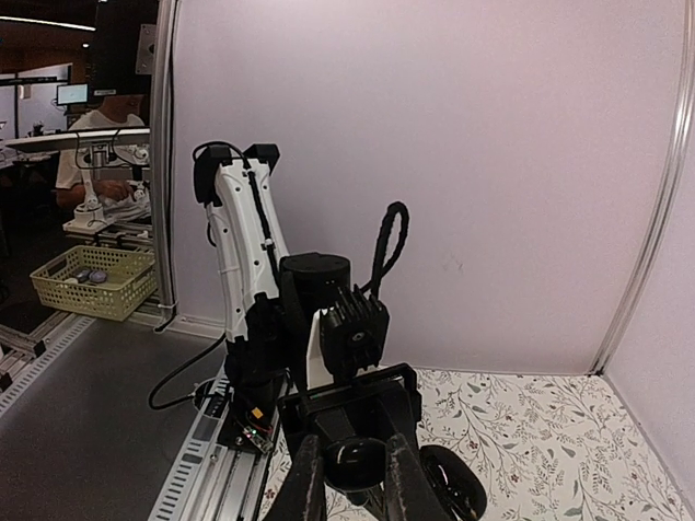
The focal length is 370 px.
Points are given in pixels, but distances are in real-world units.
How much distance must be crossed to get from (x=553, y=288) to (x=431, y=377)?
0.32m

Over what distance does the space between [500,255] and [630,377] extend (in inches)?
17.14

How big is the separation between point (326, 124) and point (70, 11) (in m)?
4.64

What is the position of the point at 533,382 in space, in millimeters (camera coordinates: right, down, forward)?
(391, 257, 692)

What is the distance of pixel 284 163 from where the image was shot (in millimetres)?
640

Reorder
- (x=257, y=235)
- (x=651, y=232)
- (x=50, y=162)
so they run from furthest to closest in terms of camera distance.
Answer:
(x=50, y=162)
(x=651, y=232)
(x=257, y=235)

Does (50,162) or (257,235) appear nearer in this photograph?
(257,235)

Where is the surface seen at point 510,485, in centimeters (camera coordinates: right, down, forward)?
(24.5, 34.0, 45.6)

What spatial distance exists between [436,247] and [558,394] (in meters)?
0.41

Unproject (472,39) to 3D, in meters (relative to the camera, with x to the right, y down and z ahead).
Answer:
(0.212, -0.375, 0.535)

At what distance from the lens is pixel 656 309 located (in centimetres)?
60.4

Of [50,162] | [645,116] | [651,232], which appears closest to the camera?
[645,116]

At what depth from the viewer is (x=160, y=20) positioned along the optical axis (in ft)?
1.70

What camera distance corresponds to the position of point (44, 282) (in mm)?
673

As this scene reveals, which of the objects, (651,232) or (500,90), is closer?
(500,90)

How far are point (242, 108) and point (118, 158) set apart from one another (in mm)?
356

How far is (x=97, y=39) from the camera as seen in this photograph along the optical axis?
55.5cm

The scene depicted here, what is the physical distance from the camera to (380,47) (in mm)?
552

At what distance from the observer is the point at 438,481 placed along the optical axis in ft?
0.54

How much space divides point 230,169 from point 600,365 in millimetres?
910

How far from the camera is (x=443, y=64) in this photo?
0.56 meters

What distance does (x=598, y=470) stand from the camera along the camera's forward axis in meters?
0.47

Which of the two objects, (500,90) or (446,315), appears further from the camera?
(446,315)
